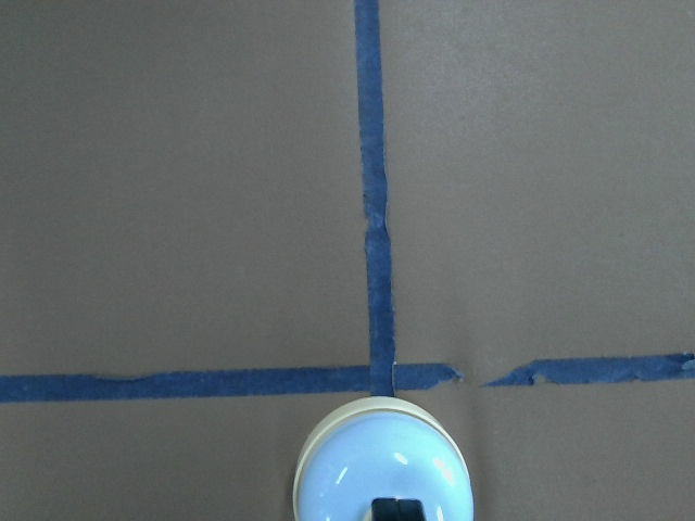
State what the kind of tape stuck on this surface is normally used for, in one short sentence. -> It is normally used for masking off areas when painting or for marking out lines.
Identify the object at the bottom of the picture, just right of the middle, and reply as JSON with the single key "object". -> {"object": "shiny round light-blue object with a pale rim"}
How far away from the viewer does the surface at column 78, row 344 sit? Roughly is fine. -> 189 millimeters
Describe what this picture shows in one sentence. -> A grey-brown surface is marked with torn strips of blue tape, and a shiny, round, light-blue object with a pale rim sits at the bottom, partly cut off by the edge of the picture.
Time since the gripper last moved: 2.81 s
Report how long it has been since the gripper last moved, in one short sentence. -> It has been 2.81 s since the gripper last moved.
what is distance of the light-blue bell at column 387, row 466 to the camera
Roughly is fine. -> 158 millimeters
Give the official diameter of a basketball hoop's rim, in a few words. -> 18 inches (about 46 cm)
